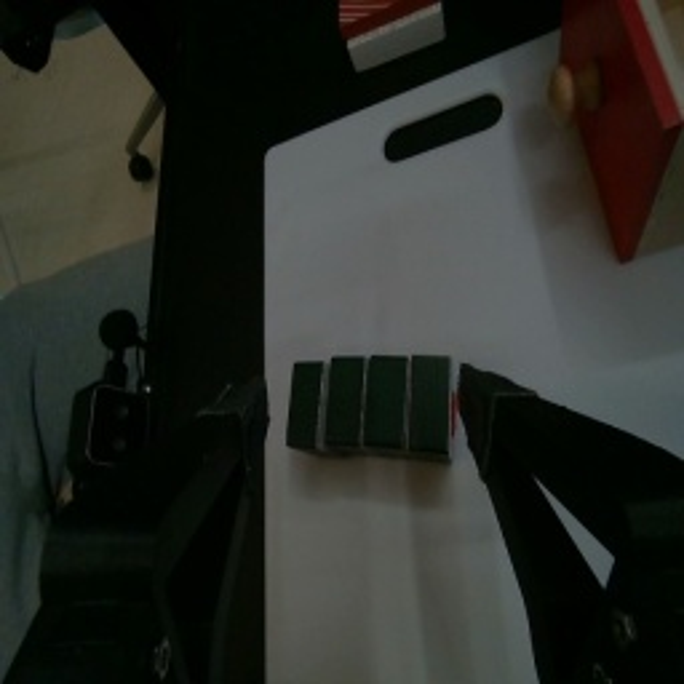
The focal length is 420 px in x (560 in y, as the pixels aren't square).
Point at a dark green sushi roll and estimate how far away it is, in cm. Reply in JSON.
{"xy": [375, 407], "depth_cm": 20.7}
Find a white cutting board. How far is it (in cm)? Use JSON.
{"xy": [402, 241], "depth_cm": 25.9}
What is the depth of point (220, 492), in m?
0.105
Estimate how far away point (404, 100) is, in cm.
28.0
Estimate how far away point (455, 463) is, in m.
0.219
